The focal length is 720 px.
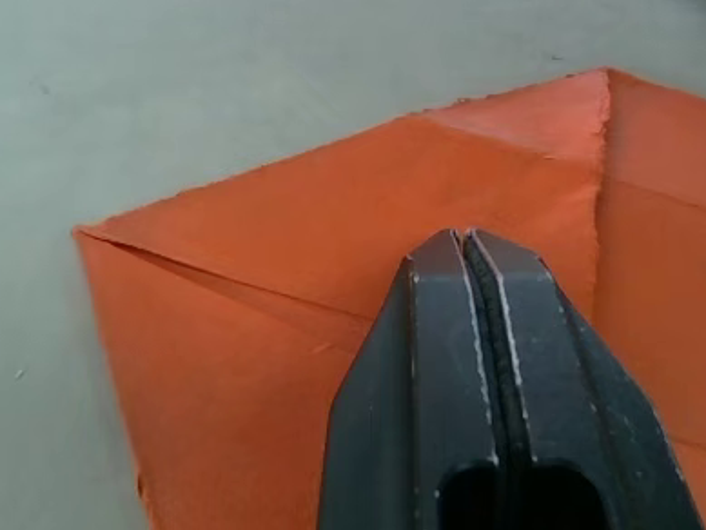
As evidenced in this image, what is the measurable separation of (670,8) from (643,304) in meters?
0.079

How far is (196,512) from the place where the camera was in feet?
0.276

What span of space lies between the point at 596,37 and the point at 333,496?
114 millimetres

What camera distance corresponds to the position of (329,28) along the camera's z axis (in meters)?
0.137

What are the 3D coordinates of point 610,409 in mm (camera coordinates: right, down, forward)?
(23, 13, 63)

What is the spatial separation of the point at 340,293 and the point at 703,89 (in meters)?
0.089

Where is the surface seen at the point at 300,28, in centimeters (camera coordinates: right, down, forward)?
(-1.0, -4.6, 13.6)

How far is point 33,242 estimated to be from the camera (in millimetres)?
107

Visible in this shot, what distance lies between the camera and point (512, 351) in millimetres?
65

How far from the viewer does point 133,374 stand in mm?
93

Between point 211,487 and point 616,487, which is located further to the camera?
point 211,487

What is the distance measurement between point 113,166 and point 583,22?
0.314ft

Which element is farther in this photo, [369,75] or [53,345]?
[369,75]

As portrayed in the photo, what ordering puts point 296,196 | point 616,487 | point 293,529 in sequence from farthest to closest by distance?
point 296,196 > point 293,529 > point 616,487

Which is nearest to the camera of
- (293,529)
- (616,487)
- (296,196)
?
(616,487)

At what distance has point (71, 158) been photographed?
0.117 metres

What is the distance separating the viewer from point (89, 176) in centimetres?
11.5

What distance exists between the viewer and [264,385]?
9.2 centimetres

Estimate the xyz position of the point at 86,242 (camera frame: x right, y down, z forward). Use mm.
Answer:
(-38, -3, 106)

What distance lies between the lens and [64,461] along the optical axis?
90 millimetres

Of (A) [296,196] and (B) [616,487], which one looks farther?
(A) [296,196]

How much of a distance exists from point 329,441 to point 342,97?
0.255 feet

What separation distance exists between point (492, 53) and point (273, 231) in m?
0.061
